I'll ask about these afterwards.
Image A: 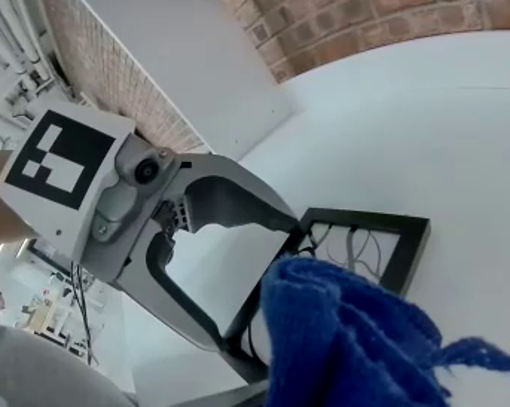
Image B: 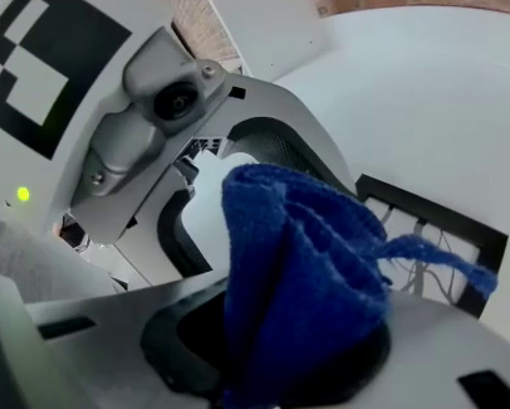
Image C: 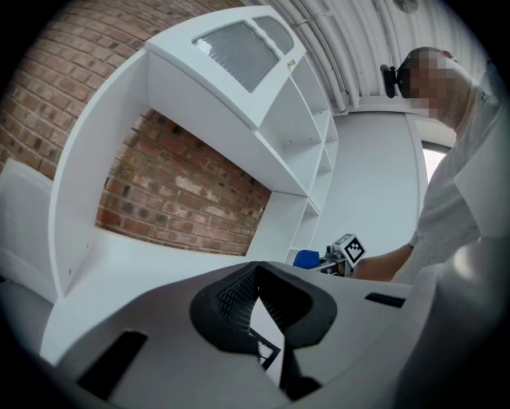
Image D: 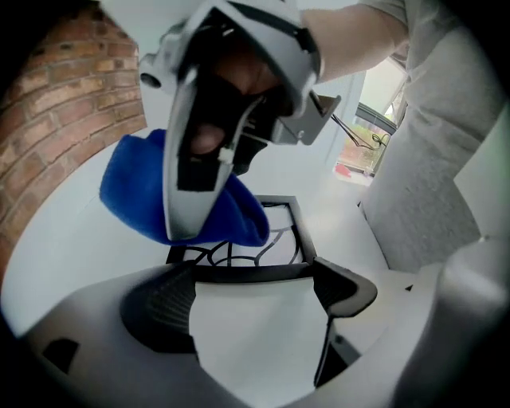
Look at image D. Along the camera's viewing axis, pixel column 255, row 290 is 9.7 centimetres out.
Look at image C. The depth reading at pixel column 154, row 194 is 37.7 centimetres.
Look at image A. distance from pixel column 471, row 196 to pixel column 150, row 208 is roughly 23.5 centimetres
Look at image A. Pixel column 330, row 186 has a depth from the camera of 24.2 centimetres.
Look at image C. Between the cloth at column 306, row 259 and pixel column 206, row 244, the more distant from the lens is pixel column 206, row 244.
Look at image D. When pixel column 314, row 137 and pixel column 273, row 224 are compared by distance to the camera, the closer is pixel column 314, row 137.
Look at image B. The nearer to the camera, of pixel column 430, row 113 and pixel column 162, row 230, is pixel column 162, row 230.
